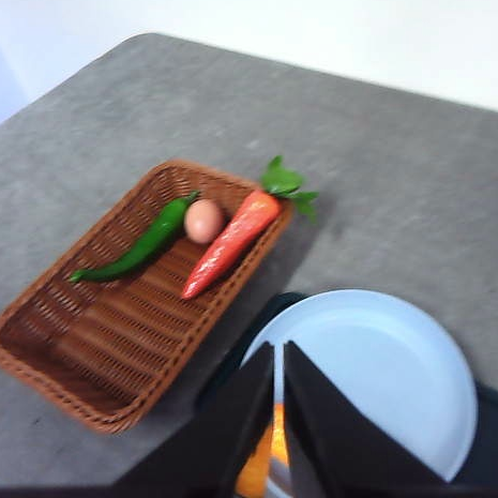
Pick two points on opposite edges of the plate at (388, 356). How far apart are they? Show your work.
True size ≈ 18.7 cm
Edges: (288, 308), (476, 420)
Size in the image = √((476 - 288)² + (420 - 308)²) = 219 px
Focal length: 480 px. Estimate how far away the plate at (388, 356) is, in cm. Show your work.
Depth = focal length · true size / size in the image = 480 · 18.7 / 219 = 41.0 cm
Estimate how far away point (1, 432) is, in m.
0.462
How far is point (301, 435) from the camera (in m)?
0.086
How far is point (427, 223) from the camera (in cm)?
56.4
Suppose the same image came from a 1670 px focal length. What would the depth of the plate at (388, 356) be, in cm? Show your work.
Depth = focal length · true size / size in the image = 1670 · 18.7 / 219 = 142.6 cm
